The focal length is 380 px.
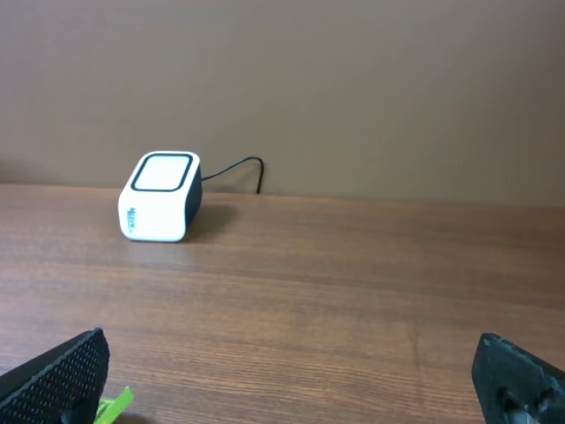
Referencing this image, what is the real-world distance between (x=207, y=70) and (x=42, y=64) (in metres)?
0.270

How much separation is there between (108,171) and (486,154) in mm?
624

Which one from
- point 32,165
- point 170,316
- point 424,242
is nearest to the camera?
point 170,316

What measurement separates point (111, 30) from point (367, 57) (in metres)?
0.379

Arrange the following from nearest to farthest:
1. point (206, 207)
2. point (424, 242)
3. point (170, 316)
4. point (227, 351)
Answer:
point (227, 351) → point (170, 316) → point (424, 242) → point (206, 207)

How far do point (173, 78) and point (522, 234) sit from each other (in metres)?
0.550

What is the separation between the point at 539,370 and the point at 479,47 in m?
0.547

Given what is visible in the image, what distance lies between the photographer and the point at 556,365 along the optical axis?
1.018ft

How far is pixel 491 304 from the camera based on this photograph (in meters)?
0.380

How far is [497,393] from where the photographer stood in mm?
84

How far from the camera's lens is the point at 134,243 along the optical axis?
0.505 m

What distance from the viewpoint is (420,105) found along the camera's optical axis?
0.549m

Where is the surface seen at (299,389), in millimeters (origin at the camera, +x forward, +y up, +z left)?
(297, -138, -13)

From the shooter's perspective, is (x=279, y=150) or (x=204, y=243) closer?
(x=204, y=243)

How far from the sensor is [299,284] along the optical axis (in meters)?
0.419

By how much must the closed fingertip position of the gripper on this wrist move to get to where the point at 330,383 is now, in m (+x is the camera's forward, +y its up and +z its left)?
(0.207, -0.101, -0.036)

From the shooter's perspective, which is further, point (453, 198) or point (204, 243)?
point (453, 198)

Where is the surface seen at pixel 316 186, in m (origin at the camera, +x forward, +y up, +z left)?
(0.632, 0.042, -0.056)

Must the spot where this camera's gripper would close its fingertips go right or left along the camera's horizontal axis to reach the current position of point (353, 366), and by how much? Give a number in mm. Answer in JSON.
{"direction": "right", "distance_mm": 57}

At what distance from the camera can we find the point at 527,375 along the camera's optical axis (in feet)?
0.240

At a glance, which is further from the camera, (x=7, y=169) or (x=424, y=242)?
(x=7, y=169)

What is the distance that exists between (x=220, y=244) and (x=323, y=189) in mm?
215

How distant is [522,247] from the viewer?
476 millimetres

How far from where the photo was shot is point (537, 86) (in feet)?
1.691

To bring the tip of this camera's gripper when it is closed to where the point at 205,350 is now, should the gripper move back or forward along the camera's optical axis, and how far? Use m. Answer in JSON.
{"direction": "forward", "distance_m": 0.241}

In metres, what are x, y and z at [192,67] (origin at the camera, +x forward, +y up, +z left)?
(0.574, 0.217, 0.135)

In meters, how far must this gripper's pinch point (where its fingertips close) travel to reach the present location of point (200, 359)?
0.259
